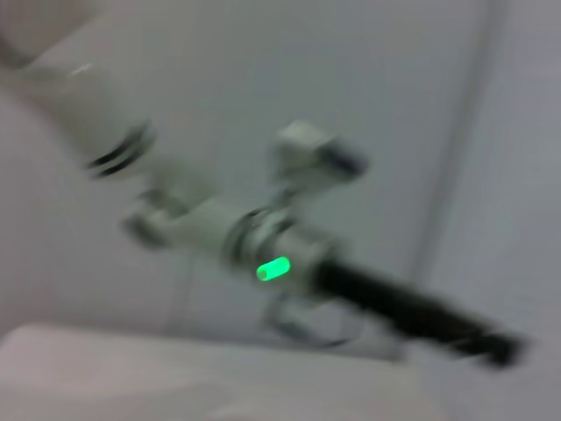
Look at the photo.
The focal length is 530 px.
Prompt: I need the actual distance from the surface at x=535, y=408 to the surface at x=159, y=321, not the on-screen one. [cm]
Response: 49.6

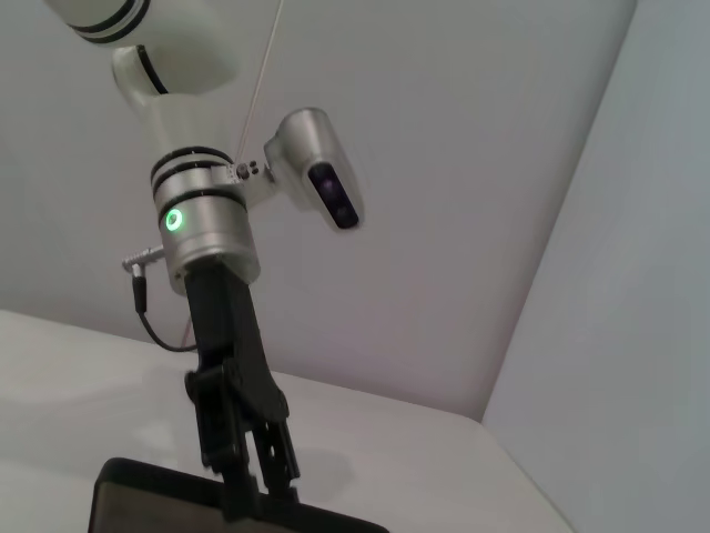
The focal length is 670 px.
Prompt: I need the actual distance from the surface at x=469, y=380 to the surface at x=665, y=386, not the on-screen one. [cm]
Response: 28.2

